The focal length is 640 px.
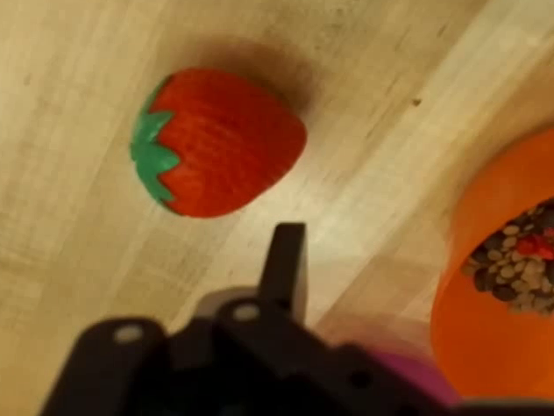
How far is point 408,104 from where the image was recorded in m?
0.21

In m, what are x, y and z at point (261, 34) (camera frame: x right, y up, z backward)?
(-0.005, 0.054, -0.200)

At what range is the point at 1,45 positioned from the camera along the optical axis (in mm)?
214

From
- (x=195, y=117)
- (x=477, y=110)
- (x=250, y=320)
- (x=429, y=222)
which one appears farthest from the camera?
(x=429, y=222)

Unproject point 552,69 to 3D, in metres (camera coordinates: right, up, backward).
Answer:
(0.088, 0.044, -0.195)

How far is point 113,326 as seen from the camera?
11.0 centimetres

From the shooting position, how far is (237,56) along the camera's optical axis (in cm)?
20.6

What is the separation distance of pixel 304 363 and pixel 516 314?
0.619ft

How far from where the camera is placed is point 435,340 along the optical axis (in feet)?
0.68

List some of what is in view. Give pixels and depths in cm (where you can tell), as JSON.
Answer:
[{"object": "purple bowl", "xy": [419, 375]}, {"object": "toy strawberry", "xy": [226, 143], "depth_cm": 18.1}, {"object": "orange bowl", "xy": [550, 354], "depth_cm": 25.0}]

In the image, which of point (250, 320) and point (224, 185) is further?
point (224, 185)

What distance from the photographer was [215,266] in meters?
0.26

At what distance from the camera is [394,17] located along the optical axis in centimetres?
19.1

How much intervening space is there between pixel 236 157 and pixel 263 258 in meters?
0.08

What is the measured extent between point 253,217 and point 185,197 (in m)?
0.06

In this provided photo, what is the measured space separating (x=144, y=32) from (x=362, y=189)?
9.0cm

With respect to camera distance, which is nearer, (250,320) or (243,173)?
(250,320)

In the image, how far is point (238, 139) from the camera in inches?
7.17
